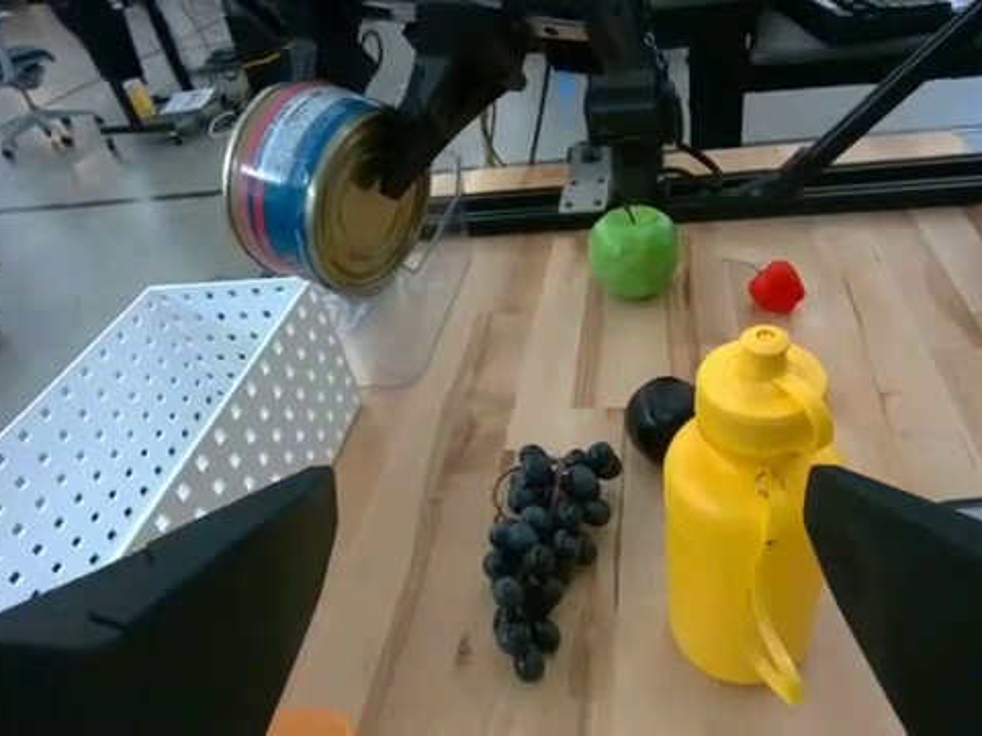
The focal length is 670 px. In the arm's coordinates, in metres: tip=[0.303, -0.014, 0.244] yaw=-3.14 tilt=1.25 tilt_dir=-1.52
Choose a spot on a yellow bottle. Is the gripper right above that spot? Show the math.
Yellow bottle: at (747, 448)
Going straight down, the gripper lands: below the picture
Error right in the picture ≈ 0.059 m
Error up in the picture ≈ 0.097 m
Picture right, in the arm's axes = (cos(yaw), sin(yaw)) = (cos(-3.14), sin(-3.14)) = (-1.000, -0.002)
Picture up, in the arm's axes = (-sin(yaw), cos(yaw)) = (0.002, -1.000)
Move = error right × picture right + error up × picture up = 0.059 × (-1.000, -0.002) + 0.097 × (0.002, -1.000) = (-0.059, -0.097) m
Goal = tip + move = (0.303, -0.014) + (-0.059, -0.097) = (0.244, -0.111) m
Distance to move = √((-0.059)² + (-0.097)²) = 0.114 m
Lined up (within 0.02 m)? 0.114 ≥ 0.02, so no
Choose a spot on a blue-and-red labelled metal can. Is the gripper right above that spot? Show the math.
Blue-and-red labelled metal can: at (326, 232)
Going straight down, the gripper lands: below the picture
Error right in the picture ≈ -0.087 m
Error up in the picture ≈ 0.158 m
Picture right, in the arm's axes = (cos(yaw), sin(yaw)) = (cos(-3.14), sin(-3.14)) = (-1.000, -0.002)
Picture up, in the arm's axes = (-sin(yaw), cos(yaw)) = (0.002, -1.000)
Move = error right × picture right + error up × picture up = -0.087 × (-1.000, -0.002) + 0.158 × (0.002, -1.000) = (0.087, -0.158) m
Goal = tip + move = (0.303, -0.014) + (0.087, -0.158) = (0.390, -0.172) m
Distance to move = √(0.087² + (-0.158)²) = 0.180 m
Lined up (within 0.02 m)? 0.180 ≥ 0.02, so no
